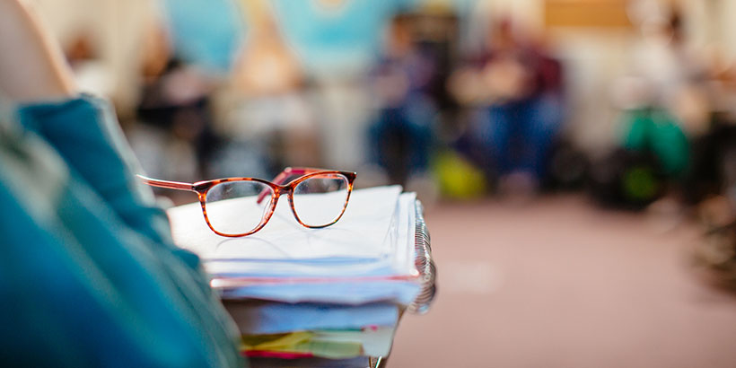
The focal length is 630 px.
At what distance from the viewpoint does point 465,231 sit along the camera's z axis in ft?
10.7

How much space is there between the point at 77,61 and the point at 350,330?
4.78m

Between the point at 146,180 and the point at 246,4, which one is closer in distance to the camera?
the point at 146,180

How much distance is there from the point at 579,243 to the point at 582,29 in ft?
8.55

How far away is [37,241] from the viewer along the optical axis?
0.28m

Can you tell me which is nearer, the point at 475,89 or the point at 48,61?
the point at 48,61

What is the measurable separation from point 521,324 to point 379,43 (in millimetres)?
3549

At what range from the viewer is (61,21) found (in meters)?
4.88

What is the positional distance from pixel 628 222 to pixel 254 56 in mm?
3037

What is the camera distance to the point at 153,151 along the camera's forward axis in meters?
4.58

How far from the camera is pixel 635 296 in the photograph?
221 cm

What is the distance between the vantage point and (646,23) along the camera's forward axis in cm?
419

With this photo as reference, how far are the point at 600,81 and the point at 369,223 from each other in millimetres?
4832

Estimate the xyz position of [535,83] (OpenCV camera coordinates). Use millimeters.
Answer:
(1177, -710, 4398)

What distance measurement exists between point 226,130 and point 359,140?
1093 millimetres

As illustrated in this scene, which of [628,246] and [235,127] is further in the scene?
[235,127]

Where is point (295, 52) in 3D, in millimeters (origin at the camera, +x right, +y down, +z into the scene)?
(-594, -1082, 5145)

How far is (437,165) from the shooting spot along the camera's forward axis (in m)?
4.42

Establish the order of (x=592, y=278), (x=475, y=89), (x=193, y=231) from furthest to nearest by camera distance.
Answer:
(x=475, y=89), (x=592, y=278), (x=193, y=231)

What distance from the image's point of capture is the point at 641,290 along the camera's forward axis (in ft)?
7.46

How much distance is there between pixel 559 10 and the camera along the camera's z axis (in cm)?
497

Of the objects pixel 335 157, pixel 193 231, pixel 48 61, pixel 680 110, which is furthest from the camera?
pixel 335 157

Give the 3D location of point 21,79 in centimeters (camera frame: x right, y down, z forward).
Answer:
(-25, -8, 46)
